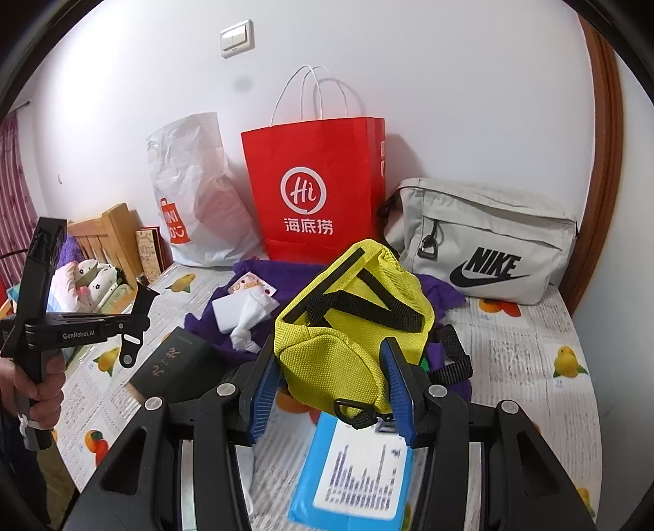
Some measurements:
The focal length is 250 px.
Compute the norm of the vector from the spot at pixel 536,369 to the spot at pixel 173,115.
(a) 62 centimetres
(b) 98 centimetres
(b) 98 centimetres

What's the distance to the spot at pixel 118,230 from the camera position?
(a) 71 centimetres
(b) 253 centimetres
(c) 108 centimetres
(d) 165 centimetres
(a) 71 centimetres

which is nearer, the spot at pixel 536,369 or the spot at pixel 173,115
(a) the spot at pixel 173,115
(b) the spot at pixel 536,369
(b) the spot at pixel 536,369

